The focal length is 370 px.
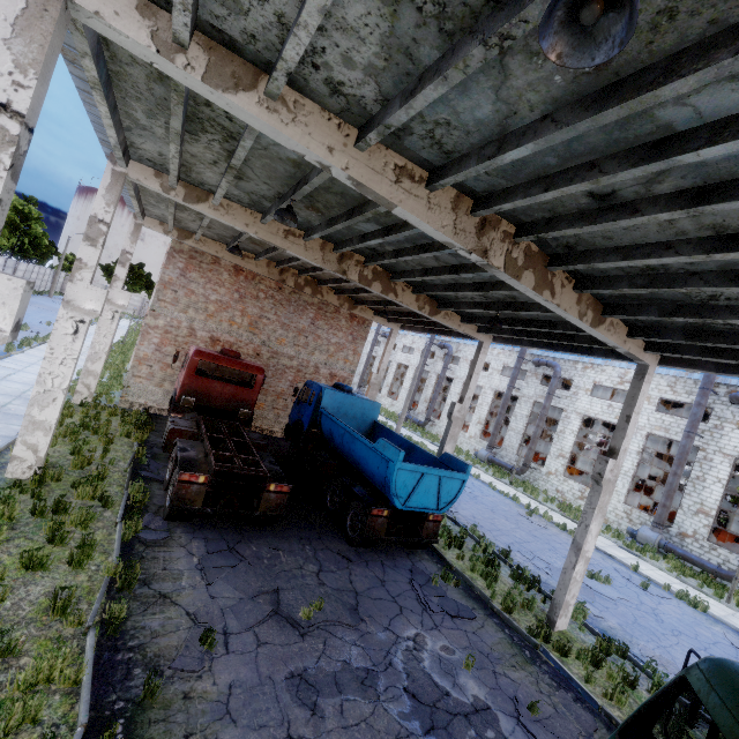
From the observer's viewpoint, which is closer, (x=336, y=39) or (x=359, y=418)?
(x=336, y=39)

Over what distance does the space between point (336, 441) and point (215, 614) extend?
23.8 ft

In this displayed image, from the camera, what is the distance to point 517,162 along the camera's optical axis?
4.96 m

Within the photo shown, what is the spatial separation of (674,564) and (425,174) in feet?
83.9

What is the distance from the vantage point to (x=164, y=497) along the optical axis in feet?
33.0

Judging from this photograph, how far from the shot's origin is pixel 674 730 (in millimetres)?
7254

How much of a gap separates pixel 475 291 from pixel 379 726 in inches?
370

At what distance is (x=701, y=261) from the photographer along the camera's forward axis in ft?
19.0

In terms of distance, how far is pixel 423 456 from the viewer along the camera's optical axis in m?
13.0

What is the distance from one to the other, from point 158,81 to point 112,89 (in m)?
1.19

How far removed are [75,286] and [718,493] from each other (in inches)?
1234

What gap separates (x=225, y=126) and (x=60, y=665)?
806 centimetres

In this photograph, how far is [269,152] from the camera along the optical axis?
6594 millimetres

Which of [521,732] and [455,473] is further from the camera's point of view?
[455,473]

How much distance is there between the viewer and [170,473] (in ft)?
32.9

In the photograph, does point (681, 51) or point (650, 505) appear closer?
point (681, 51)

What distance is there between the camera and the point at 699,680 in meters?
3.34

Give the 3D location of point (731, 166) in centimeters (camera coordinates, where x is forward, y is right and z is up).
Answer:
(404, 395, 221)

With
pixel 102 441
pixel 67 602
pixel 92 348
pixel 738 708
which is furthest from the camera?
pixel 92 348

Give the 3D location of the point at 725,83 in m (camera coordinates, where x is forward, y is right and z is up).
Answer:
(3.13, 3.01, 2.42)

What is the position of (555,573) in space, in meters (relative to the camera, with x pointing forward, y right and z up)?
(13.85, 6.99, -7.64)

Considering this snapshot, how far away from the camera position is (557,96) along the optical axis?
12.2ft

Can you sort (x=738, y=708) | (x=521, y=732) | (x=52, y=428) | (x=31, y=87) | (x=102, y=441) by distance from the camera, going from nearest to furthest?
(x=738, y=708) → (x=31, y=87) → (x=521, y=732) → (x=52, y=428) → (x=102, y=441)
